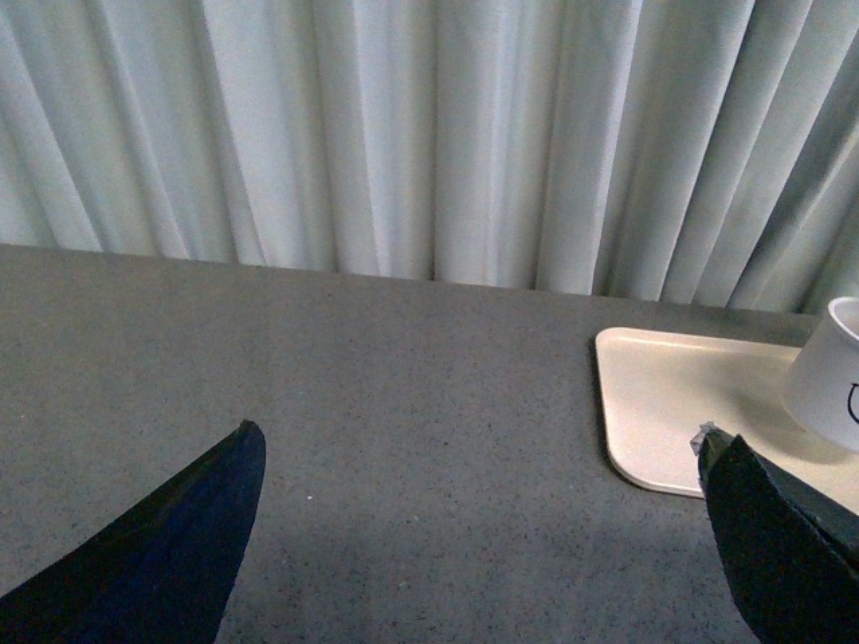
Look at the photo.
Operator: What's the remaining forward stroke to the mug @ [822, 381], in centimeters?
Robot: Still 24.4 cm.
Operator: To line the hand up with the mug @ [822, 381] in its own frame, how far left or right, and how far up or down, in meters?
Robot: The gripper should go 0.283 m right and 0.161 m down.
